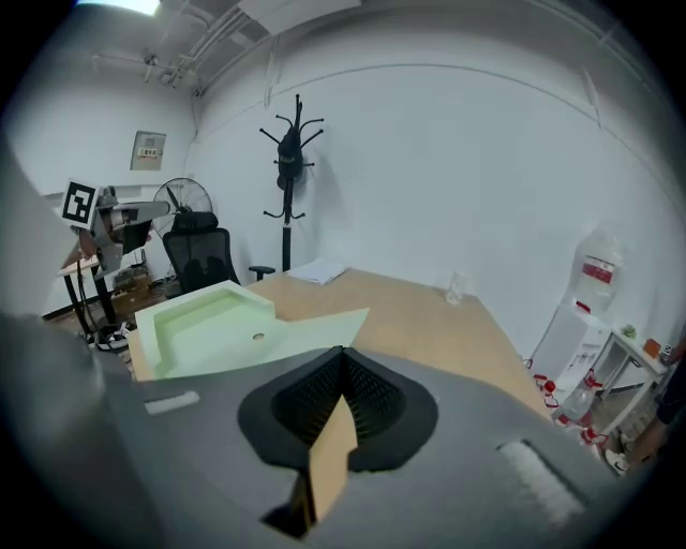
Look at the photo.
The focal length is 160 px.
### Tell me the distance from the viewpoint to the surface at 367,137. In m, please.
0.771 m

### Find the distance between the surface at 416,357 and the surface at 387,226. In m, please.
0.670 m

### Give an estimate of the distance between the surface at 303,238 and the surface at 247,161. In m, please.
0.936 m

